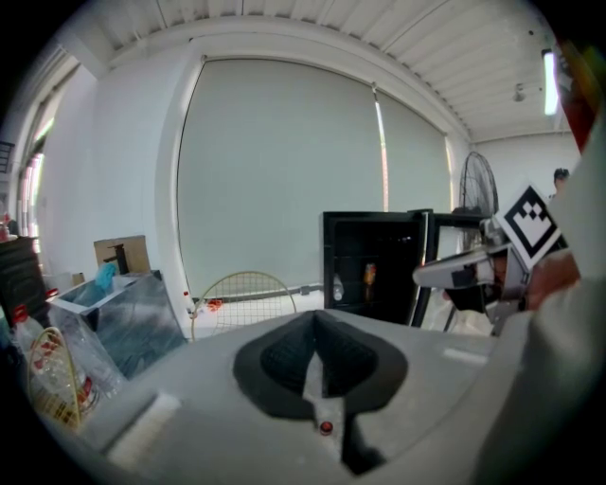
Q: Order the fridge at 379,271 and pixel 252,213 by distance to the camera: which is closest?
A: fridge at 379,271
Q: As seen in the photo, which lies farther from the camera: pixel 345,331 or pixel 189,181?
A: pixel 189,181
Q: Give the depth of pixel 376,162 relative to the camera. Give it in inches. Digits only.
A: 45.9
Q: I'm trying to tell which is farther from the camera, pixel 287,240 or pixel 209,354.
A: pixel 287,240
